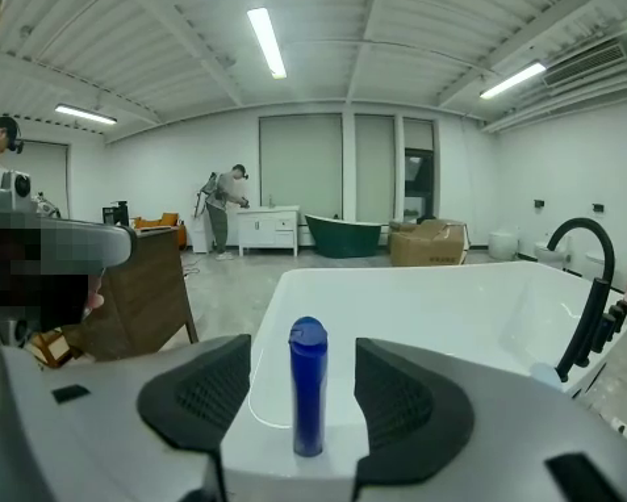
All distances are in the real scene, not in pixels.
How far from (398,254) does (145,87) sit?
4.657 metres

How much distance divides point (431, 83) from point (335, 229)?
2.954 meters

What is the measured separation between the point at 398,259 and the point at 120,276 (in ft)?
8.858

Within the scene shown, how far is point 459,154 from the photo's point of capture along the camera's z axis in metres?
3.178

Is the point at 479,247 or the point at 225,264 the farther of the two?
the point at 479,247

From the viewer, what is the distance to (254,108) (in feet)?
10.387

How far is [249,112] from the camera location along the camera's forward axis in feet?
10.439

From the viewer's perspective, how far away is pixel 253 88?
272.0 cm

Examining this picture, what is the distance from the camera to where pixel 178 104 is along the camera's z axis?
274.7 cm

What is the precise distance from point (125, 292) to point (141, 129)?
477.1cm

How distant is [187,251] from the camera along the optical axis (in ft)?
11.819

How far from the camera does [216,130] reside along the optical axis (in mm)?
3259

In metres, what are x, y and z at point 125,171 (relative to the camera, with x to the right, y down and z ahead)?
(-4.502, -1.897, 3.412)

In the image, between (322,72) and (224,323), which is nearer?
(224,323)

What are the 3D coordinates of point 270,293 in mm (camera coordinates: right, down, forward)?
(-441, 439, 1972)

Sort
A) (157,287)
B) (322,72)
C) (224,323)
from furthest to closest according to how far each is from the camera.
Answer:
(322,72)
(224,323)
(157,287)

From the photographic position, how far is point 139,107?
2402 millimetres
